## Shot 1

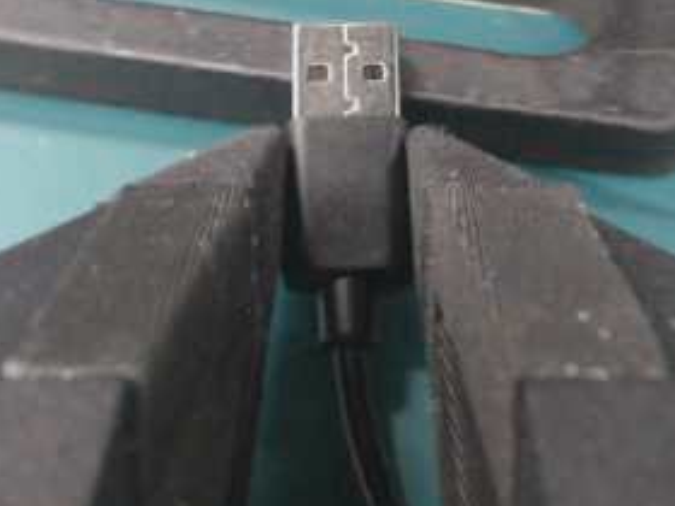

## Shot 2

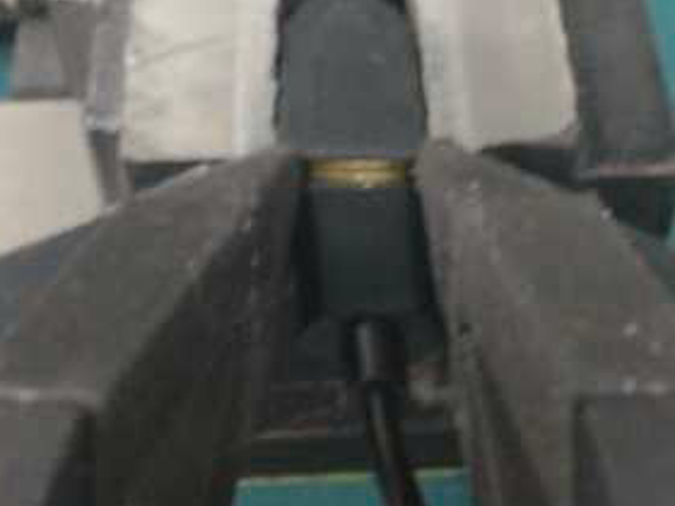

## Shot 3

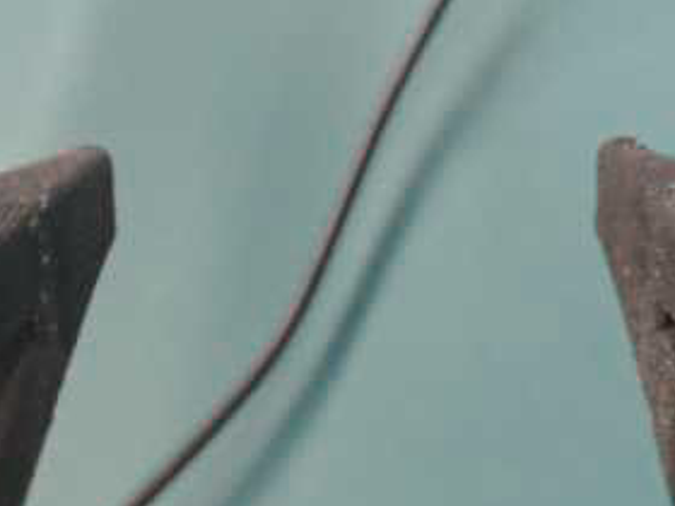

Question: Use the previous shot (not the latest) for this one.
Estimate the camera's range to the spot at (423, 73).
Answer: 18.8 centimeters

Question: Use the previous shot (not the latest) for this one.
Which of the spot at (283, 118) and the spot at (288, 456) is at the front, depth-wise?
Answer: the spot at (283, 118)

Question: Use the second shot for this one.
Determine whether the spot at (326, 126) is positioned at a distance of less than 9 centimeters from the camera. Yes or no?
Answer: no

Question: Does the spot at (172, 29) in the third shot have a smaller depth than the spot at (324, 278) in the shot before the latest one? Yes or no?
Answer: no

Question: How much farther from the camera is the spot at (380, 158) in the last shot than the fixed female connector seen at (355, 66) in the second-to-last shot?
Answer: 13.1 centimeters

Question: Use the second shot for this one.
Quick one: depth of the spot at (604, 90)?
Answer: 19.3 centimeters

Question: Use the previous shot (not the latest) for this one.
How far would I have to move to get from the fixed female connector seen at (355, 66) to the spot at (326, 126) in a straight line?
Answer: 1.1 centimeters

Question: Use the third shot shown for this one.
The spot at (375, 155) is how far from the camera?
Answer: 31.9 centimeters

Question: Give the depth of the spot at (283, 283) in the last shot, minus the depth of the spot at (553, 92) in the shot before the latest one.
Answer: 12.8 centimeters

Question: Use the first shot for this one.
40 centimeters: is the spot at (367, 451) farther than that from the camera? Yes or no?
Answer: no

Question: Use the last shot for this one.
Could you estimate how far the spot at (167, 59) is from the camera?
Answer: 34.3 centimeters

